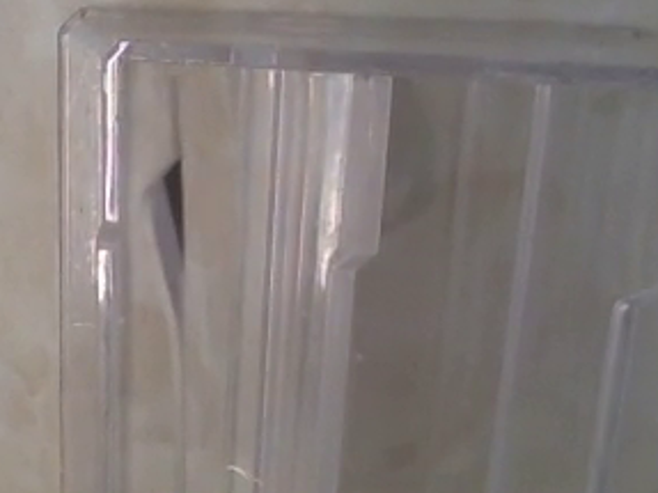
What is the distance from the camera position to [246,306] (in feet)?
0.54

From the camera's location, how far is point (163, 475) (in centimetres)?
17.5

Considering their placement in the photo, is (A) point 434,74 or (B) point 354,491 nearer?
(A) point 434,74

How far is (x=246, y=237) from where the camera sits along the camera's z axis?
162mm

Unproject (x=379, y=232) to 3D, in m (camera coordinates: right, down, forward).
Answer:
(0.008, -0.003, 0.162)

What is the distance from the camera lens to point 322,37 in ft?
0.50

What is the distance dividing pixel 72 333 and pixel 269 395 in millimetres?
39

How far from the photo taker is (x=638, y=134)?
0.16 meters

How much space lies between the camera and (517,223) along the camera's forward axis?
0.533ft

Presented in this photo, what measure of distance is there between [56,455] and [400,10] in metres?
0.11

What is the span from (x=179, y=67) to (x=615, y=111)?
7.3 cm

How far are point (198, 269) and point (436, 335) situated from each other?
0.04 meters

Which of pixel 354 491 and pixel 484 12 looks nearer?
pixel 484 12

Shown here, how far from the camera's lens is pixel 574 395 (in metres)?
0.17

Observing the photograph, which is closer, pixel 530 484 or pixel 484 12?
pixel 484 12

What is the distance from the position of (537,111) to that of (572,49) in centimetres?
1.1

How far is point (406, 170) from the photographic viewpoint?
160mm

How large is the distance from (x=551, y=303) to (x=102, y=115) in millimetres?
86

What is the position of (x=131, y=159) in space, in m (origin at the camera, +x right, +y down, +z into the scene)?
(-0.035, -0.016, 0.158)

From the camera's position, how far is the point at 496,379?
17.0cm

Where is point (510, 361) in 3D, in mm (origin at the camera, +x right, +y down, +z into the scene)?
(32, 20, 169)
